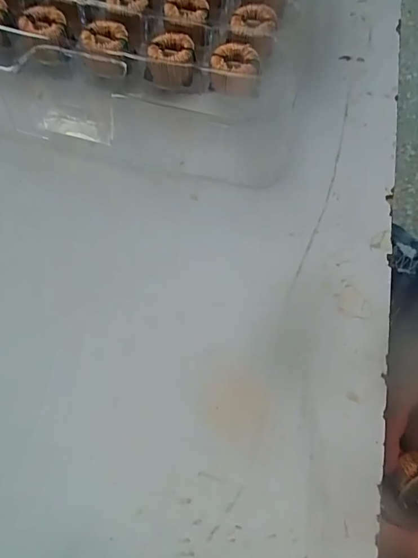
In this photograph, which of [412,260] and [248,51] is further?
[412,260]

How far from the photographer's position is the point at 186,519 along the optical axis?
15.9 cm

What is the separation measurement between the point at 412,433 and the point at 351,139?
19.9 cm

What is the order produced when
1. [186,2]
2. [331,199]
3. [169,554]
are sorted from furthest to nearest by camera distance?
[186,2] > [331,199] > [169,554]

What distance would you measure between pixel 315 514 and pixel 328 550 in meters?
0.012

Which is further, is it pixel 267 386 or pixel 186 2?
pixel 186 2

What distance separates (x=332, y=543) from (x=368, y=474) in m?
0.030

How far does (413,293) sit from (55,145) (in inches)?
11.49

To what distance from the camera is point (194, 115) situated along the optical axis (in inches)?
9.46

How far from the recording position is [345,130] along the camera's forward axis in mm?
238

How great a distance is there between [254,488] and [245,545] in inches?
0.78

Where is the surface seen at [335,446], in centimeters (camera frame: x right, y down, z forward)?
(5.3, 7.0, 17.1)

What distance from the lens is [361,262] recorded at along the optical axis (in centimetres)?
20.5

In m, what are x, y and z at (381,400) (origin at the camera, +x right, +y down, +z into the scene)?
(0.075, 0.053, 0.177)

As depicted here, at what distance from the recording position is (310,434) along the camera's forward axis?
0.172m

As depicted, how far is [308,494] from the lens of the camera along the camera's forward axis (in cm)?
16.3

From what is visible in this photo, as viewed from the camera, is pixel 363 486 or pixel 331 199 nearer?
pixel 363 486

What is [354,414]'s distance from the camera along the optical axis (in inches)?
6.90

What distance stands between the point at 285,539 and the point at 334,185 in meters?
0.169

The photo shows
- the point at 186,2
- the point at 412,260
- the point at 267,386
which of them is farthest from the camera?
the point at 412,260

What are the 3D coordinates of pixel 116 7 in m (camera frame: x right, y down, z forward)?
(-0.053, -0.157, 0.237)

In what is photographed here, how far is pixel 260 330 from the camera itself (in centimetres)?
19.4

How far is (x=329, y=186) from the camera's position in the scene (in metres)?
0.222
